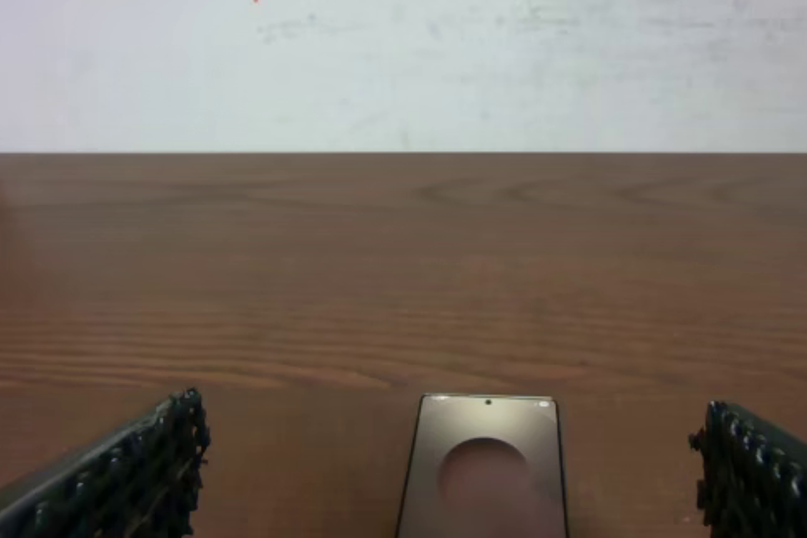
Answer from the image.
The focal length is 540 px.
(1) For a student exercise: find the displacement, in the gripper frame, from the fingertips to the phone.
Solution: 1.1 cm right, 15.3 cm down and 11.8 cm forward
